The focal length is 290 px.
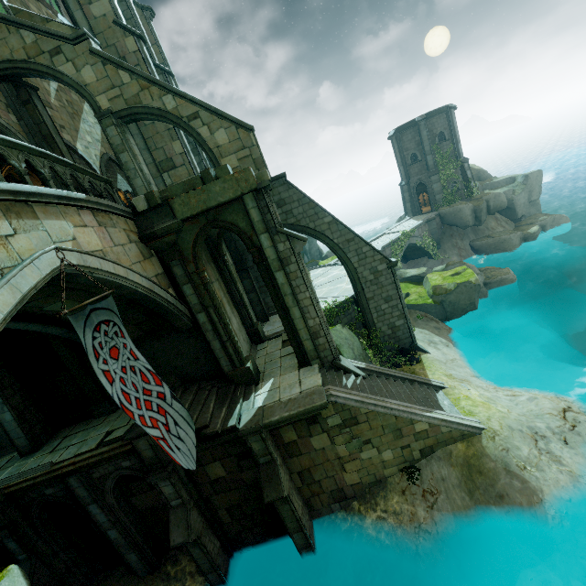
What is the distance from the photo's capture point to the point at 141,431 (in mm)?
9703

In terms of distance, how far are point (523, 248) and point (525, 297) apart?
8155 mm

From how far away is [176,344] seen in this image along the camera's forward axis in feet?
39.3

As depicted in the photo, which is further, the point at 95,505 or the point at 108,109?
the point at 108,109

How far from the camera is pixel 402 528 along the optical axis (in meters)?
9.90

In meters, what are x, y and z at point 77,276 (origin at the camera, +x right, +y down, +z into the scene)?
(-5.26, -0.39, 7.15)

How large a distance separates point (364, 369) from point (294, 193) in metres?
8.69

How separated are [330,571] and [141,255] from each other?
1247cm

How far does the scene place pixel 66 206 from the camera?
737cm

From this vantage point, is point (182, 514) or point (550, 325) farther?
point (550, 325)

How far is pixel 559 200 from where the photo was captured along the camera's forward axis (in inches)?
2537

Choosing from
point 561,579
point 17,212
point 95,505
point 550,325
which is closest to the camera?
point 17,212

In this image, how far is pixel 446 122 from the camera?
3055cm

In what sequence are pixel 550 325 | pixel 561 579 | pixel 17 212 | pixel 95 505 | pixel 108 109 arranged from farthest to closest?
pixel 550 325 > pixel 108 109 > pixel 95 505 > pixel 561 579 > pixel 17 212

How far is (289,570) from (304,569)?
0.55m

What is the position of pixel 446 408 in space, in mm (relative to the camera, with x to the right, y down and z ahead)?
(6040, 4562, 11539)

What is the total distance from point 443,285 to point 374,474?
1349 centimetres

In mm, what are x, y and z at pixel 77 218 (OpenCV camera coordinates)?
(-5591, -1935, 7598)

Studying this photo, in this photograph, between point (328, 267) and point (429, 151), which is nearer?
point (328, 267)

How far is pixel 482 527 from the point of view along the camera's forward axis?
938 centimetres

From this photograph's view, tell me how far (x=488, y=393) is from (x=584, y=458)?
3.54 meters

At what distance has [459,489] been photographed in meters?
9.98

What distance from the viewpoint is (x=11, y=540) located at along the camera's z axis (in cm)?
998
